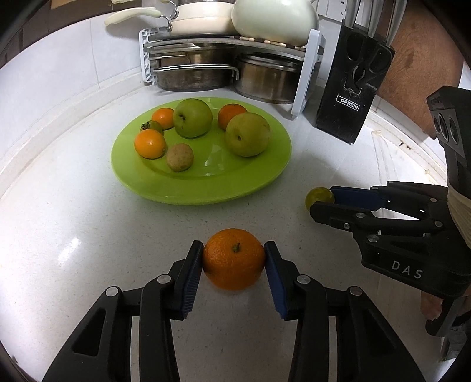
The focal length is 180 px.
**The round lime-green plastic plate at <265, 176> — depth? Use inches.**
I'd say 6.6 inches.

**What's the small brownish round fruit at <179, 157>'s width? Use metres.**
Something like 0.028 metres.

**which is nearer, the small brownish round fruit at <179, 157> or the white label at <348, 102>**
It looks like the small brownish round fruit is nearer.

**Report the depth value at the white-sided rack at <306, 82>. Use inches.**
Roughly 8.6 inches.

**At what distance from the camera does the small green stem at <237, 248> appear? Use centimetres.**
Around 10.0 centimetres.

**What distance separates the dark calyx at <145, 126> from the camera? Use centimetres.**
It's 18.9 centimetres away.

